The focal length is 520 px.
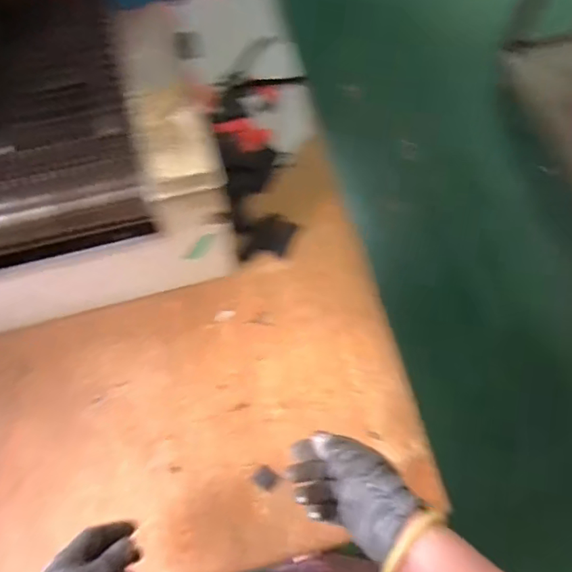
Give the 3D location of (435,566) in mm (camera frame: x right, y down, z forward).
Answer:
(110, 206, 384)

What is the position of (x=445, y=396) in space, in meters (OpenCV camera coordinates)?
(0.599, 0.416, 1.961)

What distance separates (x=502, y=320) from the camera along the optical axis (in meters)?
1.85

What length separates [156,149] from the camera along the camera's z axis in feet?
1.79

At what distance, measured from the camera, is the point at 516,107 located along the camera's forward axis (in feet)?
5.93

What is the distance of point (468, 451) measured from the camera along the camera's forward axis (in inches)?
72.43

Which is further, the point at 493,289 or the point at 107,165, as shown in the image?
the point at 493,289

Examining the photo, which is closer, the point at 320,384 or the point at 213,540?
the point at 213,540

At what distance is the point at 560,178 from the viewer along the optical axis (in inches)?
66.92

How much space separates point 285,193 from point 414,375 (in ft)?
4.80

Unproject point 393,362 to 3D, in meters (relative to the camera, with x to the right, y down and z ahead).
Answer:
(0.143, 0.101, 0.695)

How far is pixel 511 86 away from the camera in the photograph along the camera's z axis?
5.908ft

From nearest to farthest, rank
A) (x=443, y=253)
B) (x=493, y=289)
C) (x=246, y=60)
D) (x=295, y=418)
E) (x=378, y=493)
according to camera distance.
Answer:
(x=378, y=493), (x=295, y=418), (x=246, y=60), (x=493, y=289), (x=443, y=253)

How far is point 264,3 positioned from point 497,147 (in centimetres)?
113.9

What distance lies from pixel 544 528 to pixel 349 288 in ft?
4.32

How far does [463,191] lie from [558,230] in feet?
1.39

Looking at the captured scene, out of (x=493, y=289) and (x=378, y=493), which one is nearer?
(x=378, y=493)

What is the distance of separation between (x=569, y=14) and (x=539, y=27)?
0.369 ft

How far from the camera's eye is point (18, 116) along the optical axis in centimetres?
59.9

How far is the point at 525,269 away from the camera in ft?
5.91

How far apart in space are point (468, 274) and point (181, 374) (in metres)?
1.54

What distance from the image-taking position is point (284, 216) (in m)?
0.76

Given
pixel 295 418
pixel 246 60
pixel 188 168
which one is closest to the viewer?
pixel 188 168
